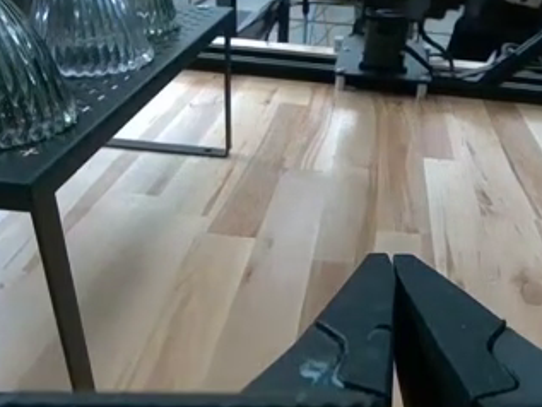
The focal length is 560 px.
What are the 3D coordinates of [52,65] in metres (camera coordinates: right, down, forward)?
(-0.094, -0.060, 0.252)

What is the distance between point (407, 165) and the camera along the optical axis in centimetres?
52.3

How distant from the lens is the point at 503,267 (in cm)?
38.6

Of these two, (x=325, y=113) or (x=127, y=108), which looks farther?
(x=325, y=113)

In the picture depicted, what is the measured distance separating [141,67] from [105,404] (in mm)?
304

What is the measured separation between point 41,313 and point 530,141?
498 millimetres

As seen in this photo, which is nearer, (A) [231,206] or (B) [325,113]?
(A) [231,206]

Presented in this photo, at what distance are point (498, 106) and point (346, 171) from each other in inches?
11.11

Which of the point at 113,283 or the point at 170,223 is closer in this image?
the point at 113,283

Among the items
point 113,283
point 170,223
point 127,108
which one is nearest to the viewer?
point 127,108

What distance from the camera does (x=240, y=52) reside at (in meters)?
0.794

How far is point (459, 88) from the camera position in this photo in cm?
71.6

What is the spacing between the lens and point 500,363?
0.203 feet

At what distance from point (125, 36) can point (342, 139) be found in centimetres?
30.0

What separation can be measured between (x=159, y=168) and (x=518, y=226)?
314mm

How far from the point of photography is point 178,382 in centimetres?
30.4

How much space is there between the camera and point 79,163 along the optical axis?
9.42 inches

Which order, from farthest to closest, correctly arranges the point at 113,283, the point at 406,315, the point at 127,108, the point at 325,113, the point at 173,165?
the point at 325,113 → the point at 173,165 → the point at 113,283 → the point at 127,108 → the point at 406,315

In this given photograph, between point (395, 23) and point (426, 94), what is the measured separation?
0.329 ft

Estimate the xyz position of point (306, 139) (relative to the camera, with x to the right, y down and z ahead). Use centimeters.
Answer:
(3.8, -6.6, 57.0)

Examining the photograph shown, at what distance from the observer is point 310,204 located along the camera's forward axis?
1.502 ft

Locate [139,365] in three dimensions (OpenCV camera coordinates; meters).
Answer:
(-0.070, 0.088, 0.314)

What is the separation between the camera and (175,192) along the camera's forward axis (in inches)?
18.59
